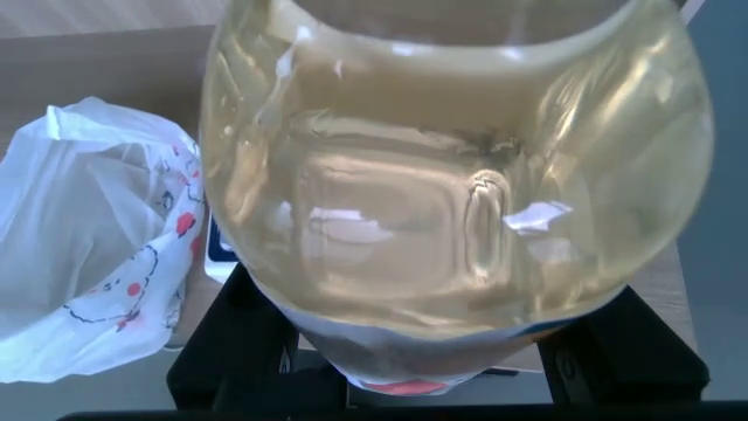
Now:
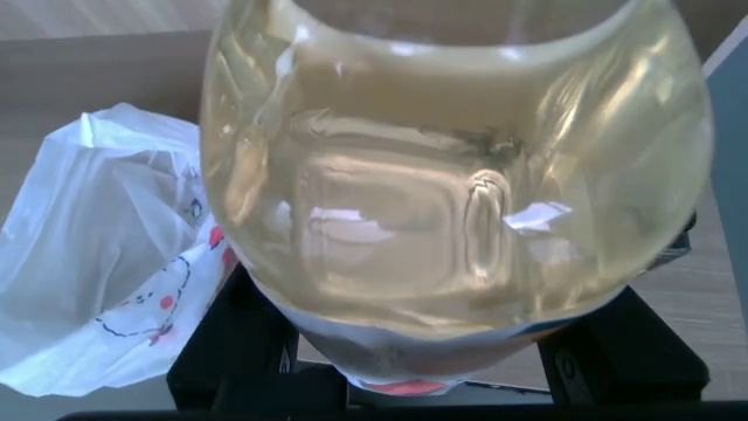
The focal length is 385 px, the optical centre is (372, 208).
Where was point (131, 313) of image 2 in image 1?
[98, 300]
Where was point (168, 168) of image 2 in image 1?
[141, 162]
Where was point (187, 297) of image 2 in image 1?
[155, 284]
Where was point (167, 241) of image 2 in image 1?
[139, 233]
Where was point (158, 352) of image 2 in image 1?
[126, 338]
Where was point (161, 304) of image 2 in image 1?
[129, 291]
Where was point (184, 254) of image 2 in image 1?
[151, 243]
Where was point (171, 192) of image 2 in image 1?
[143, 185]
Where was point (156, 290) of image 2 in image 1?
[123, 278]
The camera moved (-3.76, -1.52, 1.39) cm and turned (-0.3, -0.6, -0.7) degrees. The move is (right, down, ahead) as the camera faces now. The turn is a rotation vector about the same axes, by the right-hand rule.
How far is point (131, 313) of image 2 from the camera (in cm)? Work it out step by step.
Same point in image 1: (98, 300)
Lens distortion: small
With the camera's turn undone = (98, 300) rotated by (0.3, 0.6, 0.7) degrees = (103, 294)
Disparity in x = 103 - 131 = -28 px
Pixels from centre = 103 - 372 = -269 px
Depth = (focal length · move right - pixels from centre · move ahead) / disparity = (385 · (-3.76) - (-269) · 1.39) / (-28) = (-1447.6 - (-373.91)) / (-28) = -1073.69 / (-28) = 38.3 cm
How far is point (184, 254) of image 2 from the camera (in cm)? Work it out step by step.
Same point in image 1: (151, 243)
Lens distortion: small
With the camera's turn undone = (151, 243) rotated by (0.3, 0.6, 0.7) degrees = (156, 238)
Disparity in x = 156 - 184 = -28 px
Pixels from centre = 156 - 372 = -216 px
Depth = (focal length · move right - pixels from centre · move ahead) / disparity = (385 · (-3.76) - (-216) · 1.39) / (-28) = (-1447.6 - (-300.24)) / (-28) = -1147.36 / (-28) = 41.0 cm
